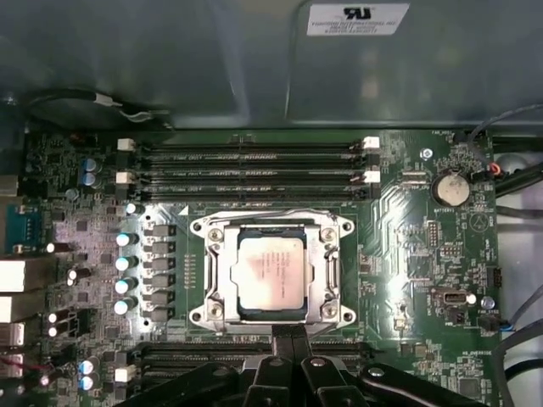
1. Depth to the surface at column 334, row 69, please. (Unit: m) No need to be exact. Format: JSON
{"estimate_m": 0.14}
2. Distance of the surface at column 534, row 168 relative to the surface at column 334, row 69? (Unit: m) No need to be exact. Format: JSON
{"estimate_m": 0.17}
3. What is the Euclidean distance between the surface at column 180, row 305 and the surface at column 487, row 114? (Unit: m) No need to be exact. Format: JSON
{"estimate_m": 0.22}
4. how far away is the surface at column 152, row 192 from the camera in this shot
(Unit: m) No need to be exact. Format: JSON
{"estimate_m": 0.21}
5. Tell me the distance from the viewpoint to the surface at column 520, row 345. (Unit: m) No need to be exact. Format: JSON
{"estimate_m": 0.22}
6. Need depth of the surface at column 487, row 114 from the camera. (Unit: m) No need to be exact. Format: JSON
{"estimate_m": 0.20}
